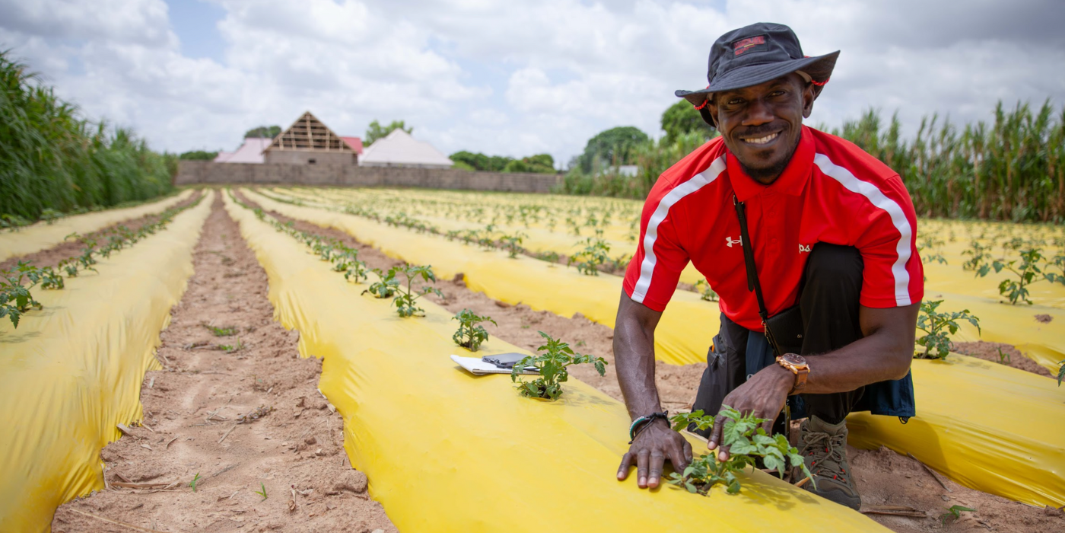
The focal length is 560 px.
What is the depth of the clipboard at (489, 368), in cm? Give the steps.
Edge pixels: (450, 358), (539, 369)
Real size ≈ 34.8 cm
Size in pixels = sqrt((539 - 450)^2 + (369 - 358)^2) = 90 px
Distance from the camera = focal length * real size / size in pixels = 560 * 34.8 / 90 = 216.5 cm
